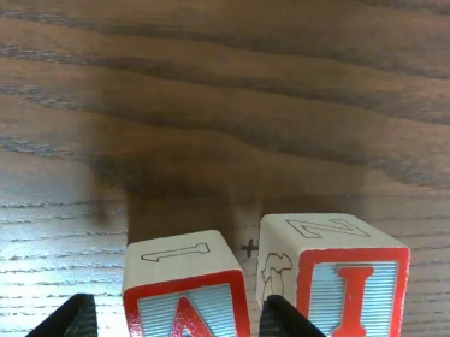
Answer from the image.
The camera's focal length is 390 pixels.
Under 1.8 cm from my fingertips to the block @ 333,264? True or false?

False.

